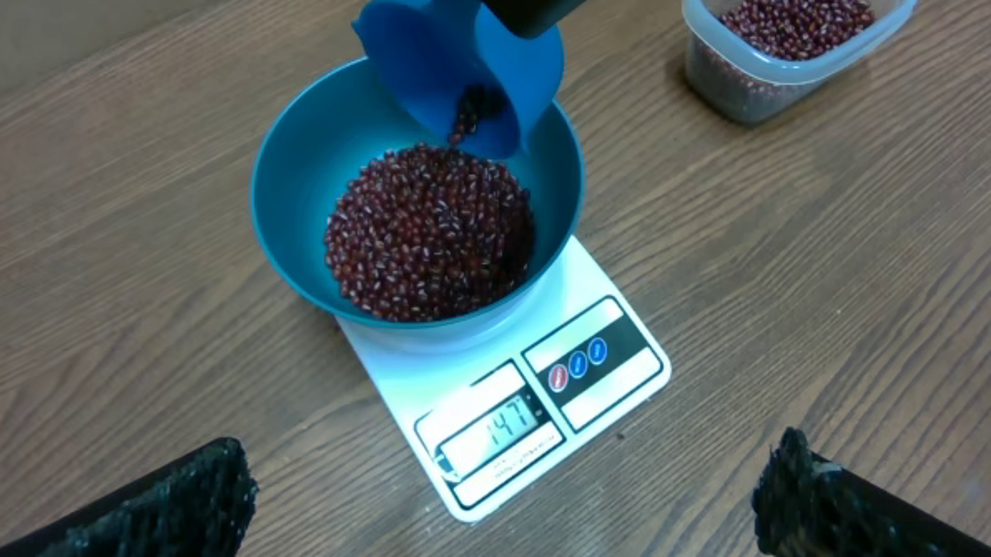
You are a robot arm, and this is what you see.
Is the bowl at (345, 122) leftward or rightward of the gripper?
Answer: Left, no doubt.
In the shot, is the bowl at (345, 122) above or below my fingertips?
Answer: The bowl at (345, 122) appears above the fingertips in the shot.
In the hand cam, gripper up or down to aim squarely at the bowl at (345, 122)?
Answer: That's a move up.
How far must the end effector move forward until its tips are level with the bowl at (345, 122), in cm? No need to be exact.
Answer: About 25 centimeters, forward only.
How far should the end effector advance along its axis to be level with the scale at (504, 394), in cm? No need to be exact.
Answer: 18 centimeters in the pointing direction.
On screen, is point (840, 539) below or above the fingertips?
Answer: In the picture, point (840, 539) is below the fingertips.
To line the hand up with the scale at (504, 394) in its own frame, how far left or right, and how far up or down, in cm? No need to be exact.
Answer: It's 1 centimeter left and 12 centimeters down.
